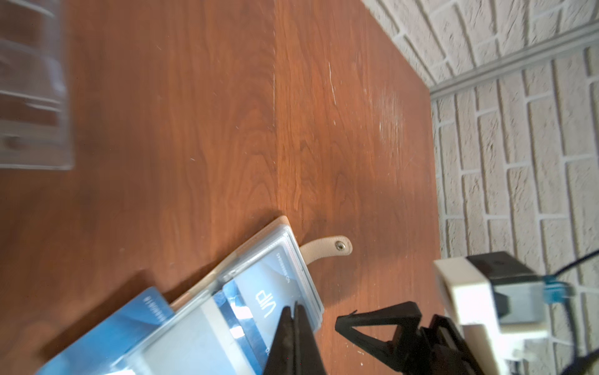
**Question:** At what distance from the camera does pixel column 329, row 334 appear?
**Answer:** 25.5 cm from the camera.

**Question:** At what distance from the camera does pixel column 504, row 98 appear?
**Answer:** 55.9 cm from the camera.

**Question:** At what distance from the camera does pixel column 309, row 289 appear?
**Answer:** 20.4 cm from the camera.

**Question:** At what distance from the camera does pixel column 427, row 60 appear?
**Answer:** 53.3 cm from the camera.

**Question:** At what distance from the camera does pixel column 463, row 187 appear?
**Answer:** 61.2 cm from the camera.

**Question:** At what distance from the camera does pixel column 330, row 309 appear?
**Answer:** 26.0 cm from the camera.

**Question:** What is the distance between pixel column 504, row 98 and pixel column 427, row 60, measured point to point?
**Answer:** It comes to 23.6 cm.

**Question:** How far away does pixel column 358, row 13 sit from the point where this was shot?
**Answer:** I'd say 36.1 cm.

